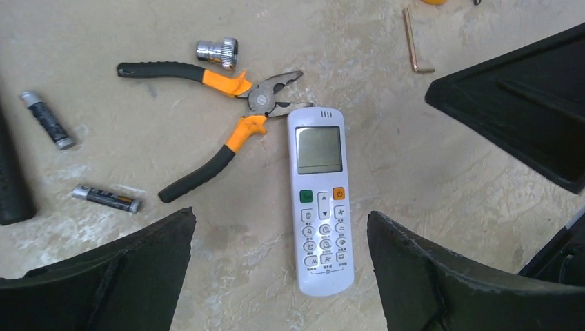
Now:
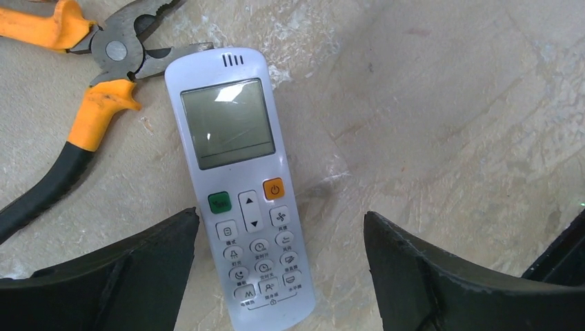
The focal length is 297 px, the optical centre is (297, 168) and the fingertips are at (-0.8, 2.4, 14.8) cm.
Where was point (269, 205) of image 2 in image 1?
[334, 203]
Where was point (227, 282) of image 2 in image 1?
[302, 251]
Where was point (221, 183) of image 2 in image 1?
[308, 184]
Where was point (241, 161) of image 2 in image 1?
[322, 173]
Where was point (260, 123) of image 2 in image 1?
[335, 152]
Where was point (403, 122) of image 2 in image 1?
[416, 168]
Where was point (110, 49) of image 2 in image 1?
[259, 99]
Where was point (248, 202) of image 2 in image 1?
[323, 199]
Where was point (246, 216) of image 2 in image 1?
[320, 207]
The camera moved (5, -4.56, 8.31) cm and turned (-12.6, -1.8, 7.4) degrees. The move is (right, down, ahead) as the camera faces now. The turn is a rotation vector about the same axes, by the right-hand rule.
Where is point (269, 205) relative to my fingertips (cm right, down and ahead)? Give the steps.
Same point in image 1: (334, 203)
Lens distortion: small
Without the rotation = (334, 203) rotated by (12.6, 1.8, -7.4) degrees = (344, 132)
Shift in x = 344 - 269 = 75 px
Pixels from centre = 344 - 297 = 47 px
Depth = (focal length * move right - pixels from centre * move ahead) / shift = (297 * 5 - 47 * 8.31) / 75 = (1485 - 390.57) / 75 = 1094.43 / 75 = 14.6 cm
Right of the camera = (x - centre x) * depth / focal length = (269 - 297) * 14.6 / 297 = -1.4 cm
Down from the camera = (y - centre y) * depth / focal length = (205 - 168) * 14.6 / 297 = 1.8 cm
From the fingertips = (right, down, depth) - fingertips = (-1.4, 1.8, 14.6) - (-0.8, 2.4, 14.8) = (-0.6, -0.6, -0.2) cm
Is that point where the fingertips would close? yes
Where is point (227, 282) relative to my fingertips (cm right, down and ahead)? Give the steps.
Same point in image 1: (302, 251)
Lens distortion: small
Without the rotation = (302, 251) rotated by (12.6, 1.8, -7.4) degrees = (317, 182)
Shift in y = 182 - 282 = -100 px
Pixels from centre = 182 - 168 = 14 px
Depth = (focal length * move down - pixels from centre * move ahead) / shift = (297 * (-4.56) - 14 * 8.31) / (-100) = (-1354.32 - 116.34) / (-100) = -1470.66 / (-100) = 14.7 cm
Right of the camera = (x - centre x) * depth / focal length = (227 - 297) * 14.7 / 297 = -3.5 cm
Down from the camera = (y - centre y) * depth / focal length = (282 - 168) * 14.7 / 297 = 5.6 cm
From the fingertips = (right, down, depth) - fingertips = (-3.5, 5.6, 14.7) - (-0.8, 2.4, 14.8) = (-2.7, 3.2, -0.1) cm
Is that point where the fingertips would close? no
